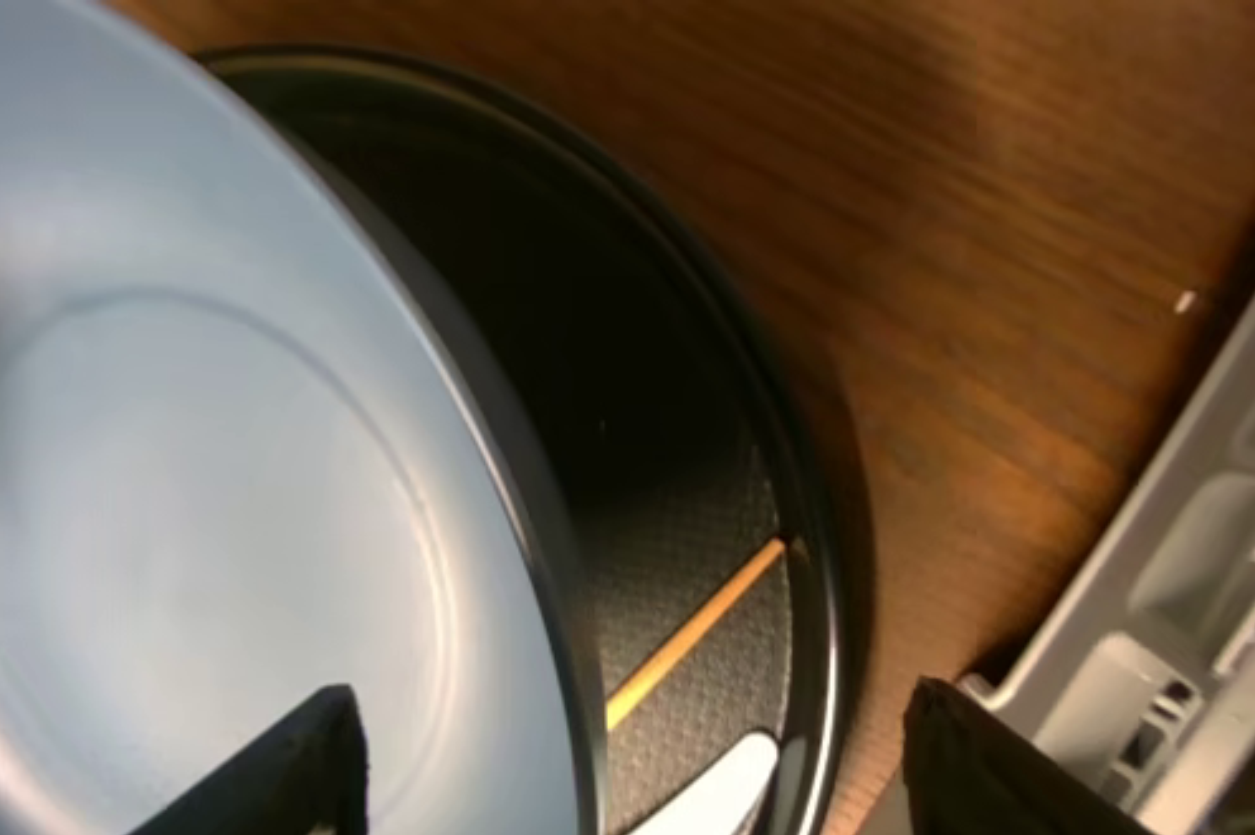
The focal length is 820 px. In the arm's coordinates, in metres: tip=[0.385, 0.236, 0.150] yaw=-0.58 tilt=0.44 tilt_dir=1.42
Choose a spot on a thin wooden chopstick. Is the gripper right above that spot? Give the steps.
Thin wooden chopstick: pixel (633, 692)
Spot straight below the gripper: (746, 556)
Offset right in the picture ~ -0.034 m
Offset up in the picture ~ -0.044 m
Picture right, in the arm's axes = (cos(yaw), sin(yaw)) = (cos(-0.58), sin(-0.58)) = (0.836, -0.548)
Picture up, in the arm's axes = (-sin(yaw), cos(yaw)) = (0.548, 0.836)
Move = offset right * picture right + offset up * picture up = -0.034 * (0.836, -0.548) + (-0.044) * (0.548, 0.836) = (-0.053, -0.018) m
Target = tip + move = (0.385, 0.236) + (-0.053, -0.018) = (0.332, 0.218) m
Distance to move = sqrt((-0.053)**2 + (-0.018)**2) = 0.056 m
Lined up (within 0.02 m)? 0.056 >= 0.02, so no
